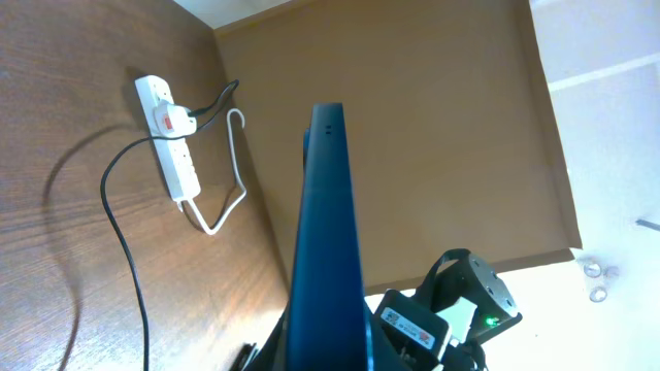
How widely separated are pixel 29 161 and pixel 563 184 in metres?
1.048

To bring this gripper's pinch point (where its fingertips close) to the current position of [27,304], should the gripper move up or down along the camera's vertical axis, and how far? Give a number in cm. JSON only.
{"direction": "down", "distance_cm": 7.3}

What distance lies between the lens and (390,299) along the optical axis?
0.645 ft

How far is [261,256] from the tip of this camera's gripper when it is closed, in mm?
790

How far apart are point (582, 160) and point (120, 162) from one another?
2399 mm

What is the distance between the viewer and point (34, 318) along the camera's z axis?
0.301 m

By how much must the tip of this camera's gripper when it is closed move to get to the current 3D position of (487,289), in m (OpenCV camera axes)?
(0.122, 0.046, 0.162)

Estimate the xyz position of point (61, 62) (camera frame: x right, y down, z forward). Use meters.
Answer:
(-0.326, -0.150, 0.400)

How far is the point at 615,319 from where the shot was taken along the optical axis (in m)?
2.081

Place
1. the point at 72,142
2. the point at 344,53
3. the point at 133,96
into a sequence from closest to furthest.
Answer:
the point at 72,142
the point at 133,96
the point at 344,53

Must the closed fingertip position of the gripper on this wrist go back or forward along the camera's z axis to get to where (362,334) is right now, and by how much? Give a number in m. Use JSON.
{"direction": "back", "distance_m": 0.029}

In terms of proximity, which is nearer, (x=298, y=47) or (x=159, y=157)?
(x=159, y=157)

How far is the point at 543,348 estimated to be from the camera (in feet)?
7.084

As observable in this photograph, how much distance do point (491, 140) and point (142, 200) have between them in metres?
0.806

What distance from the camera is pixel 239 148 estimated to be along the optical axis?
891 millimetres

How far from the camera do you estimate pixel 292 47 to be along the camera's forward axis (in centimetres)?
92.5

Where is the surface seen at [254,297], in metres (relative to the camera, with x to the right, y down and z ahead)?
(-0.173, 0.249, 0.751)

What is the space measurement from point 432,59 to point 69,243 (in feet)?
2.806

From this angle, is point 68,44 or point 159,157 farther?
point 159,157

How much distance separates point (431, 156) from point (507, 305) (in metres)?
0.673

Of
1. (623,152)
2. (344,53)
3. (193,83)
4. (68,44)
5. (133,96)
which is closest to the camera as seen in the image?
(68,44)

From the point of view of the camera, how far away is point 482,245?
2.978ft

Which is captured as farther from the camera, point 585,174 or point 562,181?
point 585,174

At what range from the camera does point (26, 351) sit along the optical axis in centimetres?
28.9

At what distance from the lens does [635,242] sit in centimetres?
203.1

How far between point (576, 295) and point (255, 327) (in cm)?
224.9

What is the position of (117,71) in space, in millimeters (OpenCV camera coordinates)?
(-318, -171, 494)
